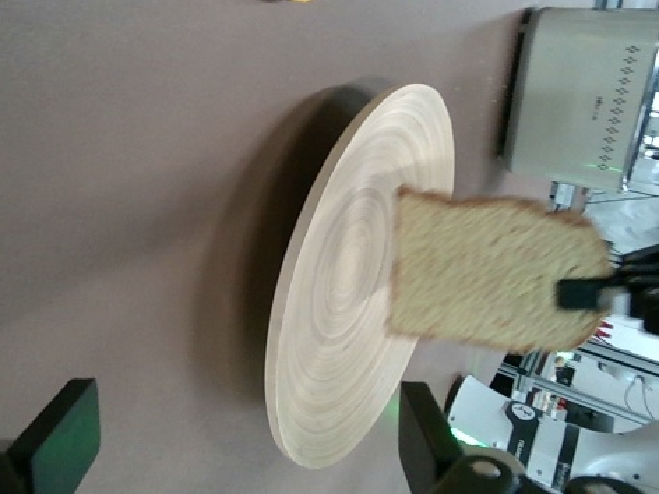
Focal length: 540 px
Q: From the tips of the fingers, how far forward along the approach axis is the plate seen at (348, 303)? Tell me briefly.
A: About 0.282 meters along the axis.
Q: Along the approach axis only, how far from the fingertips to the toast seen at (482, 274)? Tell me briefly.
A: 0.232 meters.
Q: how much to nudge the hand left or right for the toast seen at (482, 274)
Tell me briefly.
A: It's 0.156 meters right.
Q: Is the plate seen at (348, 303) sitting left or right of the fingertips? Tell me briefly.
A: Right, I think.
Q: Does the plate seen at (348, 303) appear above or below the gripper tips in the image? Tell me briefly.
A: The plate seen at (348, 303) appears above the gripper tips in the image.
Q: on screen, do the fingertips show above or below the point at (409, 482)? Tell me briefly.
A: The fingertips appear above the point at (409, 482) in the photo.
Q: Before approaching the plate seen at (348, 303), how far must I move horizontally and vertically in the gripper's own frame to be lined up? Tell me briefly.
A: The gripper should go 0.064 meters right and 0.039 meters down.
